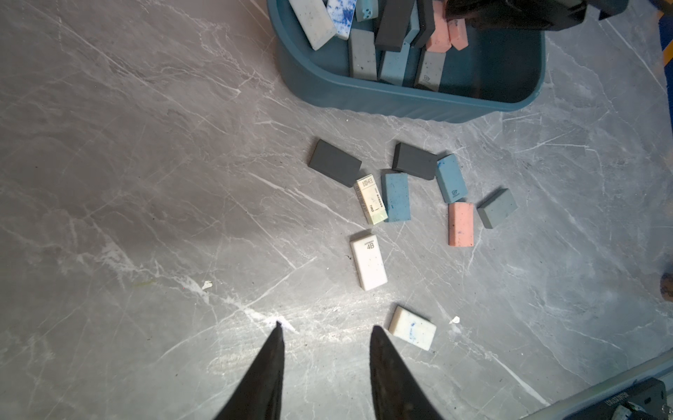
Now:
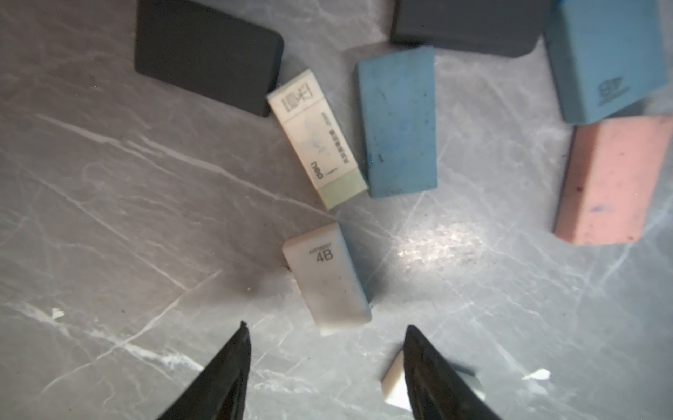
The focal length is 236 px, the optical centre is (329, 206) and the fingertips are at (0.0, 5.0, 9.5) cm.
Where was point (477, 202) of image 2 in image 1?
[422, 230]
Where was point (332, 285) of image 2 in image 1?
[373, 261]
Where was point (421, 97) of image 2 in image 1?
[404, 188]
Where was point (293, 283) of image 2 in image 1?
[350, 265]
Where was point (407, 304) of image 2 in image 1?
[399, 278]
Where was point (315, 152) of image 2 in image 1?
[371, 201]
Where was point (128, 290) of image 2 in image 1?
[261, 268]
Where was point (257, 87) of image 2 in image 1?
[353, 177]
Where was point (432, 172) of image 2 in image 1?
[409, 214]
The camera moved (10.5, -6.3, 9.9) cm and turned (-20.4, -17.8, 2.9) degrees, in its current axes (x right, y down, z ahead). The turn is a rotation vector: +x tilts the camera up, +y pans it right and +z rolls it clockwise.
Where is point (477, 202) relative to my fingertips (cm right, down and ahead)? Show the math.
In image 1: (422, 230)
Lens distortion: small, but non-square pixels can throw off triangulation
Estimated depth ≈ 9.7 cm
Right of the camera = (x - centre x) · depth / focal length = (477 - 329) · 9.7 / 236 = 6.1 cm
Down from the camera = (y - centre y) · depth / focal length = (202 - 206) · 9.7 / 236 = -0.2 cm
From the fingertips = (right, down, depth) - fingertips = (6.1, -0.2, 9.7) - (0.0, 5.0, 9.5) = (6.1, -5.2, 0.2) cm
Is that point where the fingertips would close? no
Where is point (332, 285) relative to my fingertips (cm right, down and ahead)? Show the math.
In image 1: (373, 261)
Lens distortion: small
Without the rotation = (373, 261) rotated by (20.4, 17.8, -2.9) degrees = (456, 172)
Parallax in x = 456 - 332 = 124 px
Pixels from centre = 456 - 329 = 127 px
Depth = (focal length · move right - pixels from centre · move ahead) / parallax = (236 · 10.5 - 127 · 9.9) / 124 = (2478 - 1257.3) / 124 = 1220.7 / 124 = 9.8 cm
Right of the camera ≈ 0.1 cm
Down from the camera ≈ 3.1 cm
From the fingertips = (right, down, depth) - fingertips = (0.1, 3.1, 9.8) - (0.0, 5.0, 9.5) = (0.1, -1.9, 0.3) cm
Is that point where the fingertips would close? maybe
